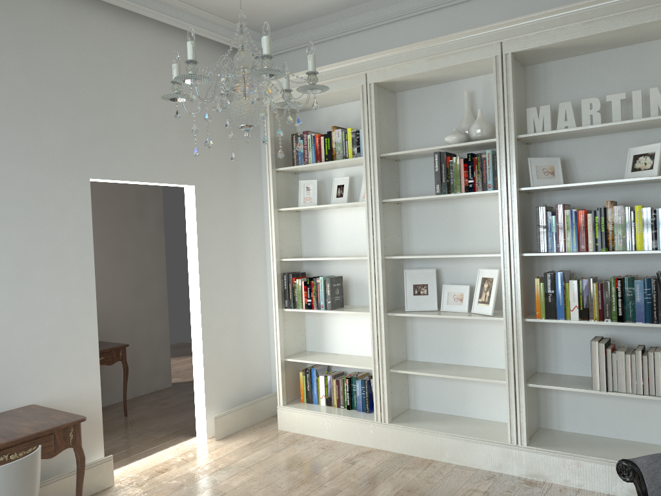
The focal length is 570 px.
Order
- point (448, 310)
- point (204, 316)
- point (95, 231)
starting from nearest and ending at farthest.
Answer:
1. point (448, 310)
2. point (204, 316)
3. point (95, 231)

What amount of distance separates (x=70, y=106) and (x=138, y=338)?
2.96 metres

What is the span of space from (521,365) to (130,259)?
4.05m

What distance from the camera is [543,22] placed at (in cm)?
338

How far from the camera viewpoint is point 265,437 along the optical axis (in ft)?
14.8

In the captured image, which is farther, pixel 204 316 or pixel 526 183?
pixel 204 316

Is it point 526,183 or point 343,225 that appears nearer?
point 526,183

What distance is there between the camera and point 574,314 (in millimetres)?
3431

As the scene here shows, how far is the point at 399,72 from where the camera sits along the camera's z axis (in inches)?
155

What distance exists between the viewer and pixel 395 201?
4.15 m

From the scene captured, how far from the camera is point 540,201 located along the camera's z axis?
381 centimetres

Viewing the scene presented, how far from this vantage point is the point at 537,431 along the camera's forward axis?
12.5 ft

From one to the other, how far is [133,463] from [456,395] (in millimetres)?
2376

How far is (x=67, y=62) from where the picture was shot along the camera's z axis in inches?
143

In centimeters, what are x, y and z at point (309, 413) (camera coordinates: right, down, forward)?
(-16, 130, 449)

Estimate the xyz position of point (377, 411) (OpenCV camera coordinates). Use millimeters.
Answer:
(339, 1187, 4152)

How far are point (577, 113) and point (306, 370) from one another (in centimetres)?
276

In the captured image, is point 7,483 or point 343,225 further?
point 343,225

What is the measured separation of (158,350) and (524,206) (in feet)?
13.7

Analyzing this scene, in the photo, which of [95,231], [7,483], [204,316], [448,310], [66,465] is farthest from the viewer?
[95,231]

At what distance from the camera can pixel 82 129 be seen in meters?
3.71

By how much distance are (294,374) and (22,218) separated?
7.99ft

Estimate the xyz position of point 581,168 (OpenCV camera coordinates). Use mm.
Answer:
(1608, -506, 3662)
